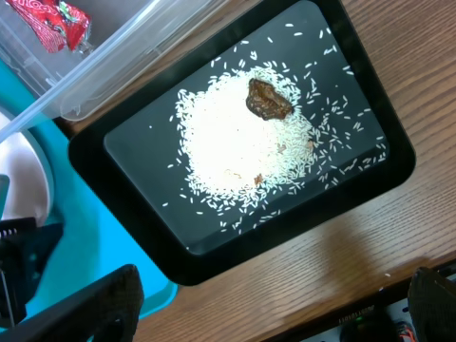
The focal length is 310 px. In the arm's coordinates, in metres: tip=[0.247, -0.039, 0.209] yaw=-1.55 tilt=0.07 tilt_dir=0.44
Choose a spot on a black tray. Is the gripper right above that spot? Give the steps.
Black tray: at (121, 150)
Where the gripper would land: (282, 127)
Gap right in the picture ≈ -0.166 m
Gap up in the picture ≈ -0.027 m
Picture right, in the arm's axes = (cos(yaw), sin(yaw)) = (cos(-1.55), sin(-1.55)) = (0.021, -1.000)
Picture up, in the arm's axes = (-sin(yaw), cos(yaw)) = (1.000, 0.021)
Move = gap right × picture right + gap up × picture up = -0.166 × (0.021, -1.000) + (-0.027) × (1.000, 0.021) = (-0.030, 0.165) m
New position = tip + move = (0.247, -0.039) + (-0.030, 0.165) = (0.217, 0.126) m
Length of the move = √((-0.030)² + 0.165²) = 0.168 m
Lined up (within 0.02 m)? 0.168 ≥ 0.02, so no
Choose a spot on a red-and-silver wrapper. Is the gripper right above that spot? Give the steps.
Red-and-silver wrapper: at (60, 23)
Where the gripper would land: (282, 127)
Gap right in the picture ≈ -0.167 m
Gap up in the picture ≈ 0.088 m
Picture right, in the arm's axes = (cos(yaw), sin(yaw)) = (cos(-1.55), sin(-1.55)) = (0.021, -1.000)
Picture up, in the arm's axes = (-sin(yaw), cos(yaw)) = (1.000, 0.021)
Move = gap right × picture right + gap up × picture up = -0.167 × (0.021, -1.000) + 0.088 × (1.000, 0.021) = (0.084, 0.169) m
New position = tip + move = (0.247, -0.039) + (0.084, 0.169) = (0.331, 0.130) m
Length of the move = √(0.084² + 0.169²) = 0.189 m
Lined up (within 0.02 m)? 0.189 ≥ 0.02, so no
